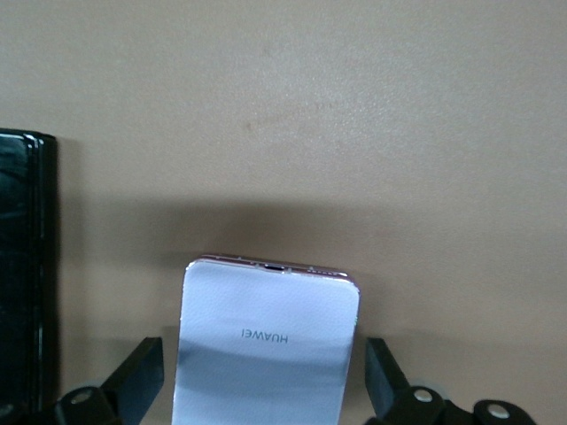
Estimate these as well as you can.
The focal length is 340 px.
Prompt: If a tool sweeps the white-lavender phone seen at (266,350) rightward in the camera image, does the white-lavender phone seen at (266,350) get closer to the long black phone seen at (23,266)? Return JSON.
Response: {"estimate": "no"}

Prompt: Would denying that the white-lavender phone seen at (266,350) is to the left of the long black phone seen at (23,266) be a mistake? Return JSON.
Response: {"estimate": "no"}

